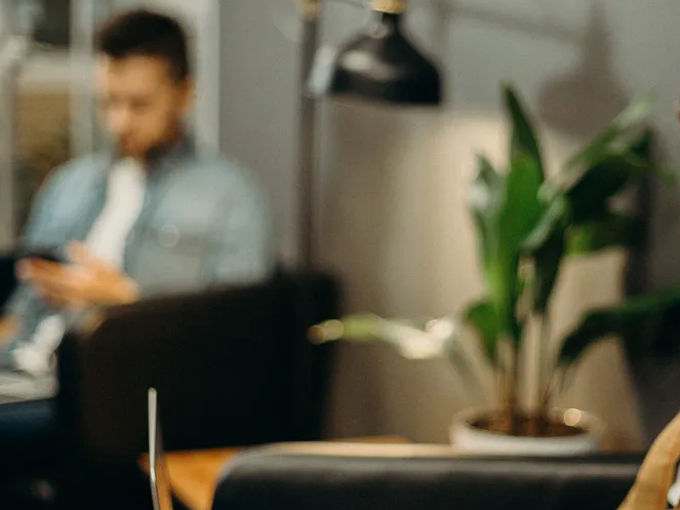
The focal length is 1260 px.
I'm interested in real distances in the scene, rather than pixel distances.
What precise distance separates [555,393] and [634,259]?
372 millimetres

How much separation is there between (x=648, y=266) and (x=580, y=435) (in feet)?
1.00

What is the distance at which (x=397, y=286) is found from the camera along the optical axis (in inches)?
114

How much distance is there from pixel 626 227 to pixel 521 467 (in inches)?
21.7

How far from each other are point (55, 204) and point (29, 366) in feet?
1.85

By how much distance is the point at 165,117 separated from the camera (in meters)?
3.05

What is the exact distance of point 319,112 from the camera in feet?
10.5

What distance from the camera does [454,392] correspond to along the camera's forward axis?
2697 mm

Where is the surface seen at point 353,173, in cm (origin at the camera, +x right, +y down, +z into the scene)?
(3, -20, 307)

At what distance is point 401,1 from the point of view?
240 cm

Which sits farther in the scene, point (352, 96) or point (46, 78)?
point (46, 78)

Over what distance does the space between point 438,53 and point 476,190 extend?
606 millimetres

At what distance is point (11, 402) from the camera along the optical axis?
2.63 meters

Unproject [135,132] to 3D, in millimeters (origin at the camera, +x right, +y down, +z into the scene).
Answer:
(-487, -292, 3056)

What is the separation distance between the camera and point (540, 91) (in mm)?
2347

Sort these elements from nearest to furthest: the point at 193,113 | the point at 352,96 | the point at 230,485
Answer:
the point at 230,485 < the point at 352,96 < the point at 193,113

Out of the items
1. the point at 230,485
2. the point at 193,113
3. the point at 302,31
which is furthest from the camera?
the point at 193,113

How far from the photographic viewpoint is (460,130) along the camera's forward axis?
261 centimetres

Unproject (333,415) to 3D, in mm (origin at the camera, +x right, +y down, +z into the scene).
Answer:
(-15, 411, 3245)

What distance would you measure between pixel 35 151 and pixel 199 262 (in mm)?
1501

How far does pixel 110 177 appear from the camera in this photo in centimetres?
322

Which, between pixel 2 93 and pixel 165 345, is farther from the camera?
pixel 2 93
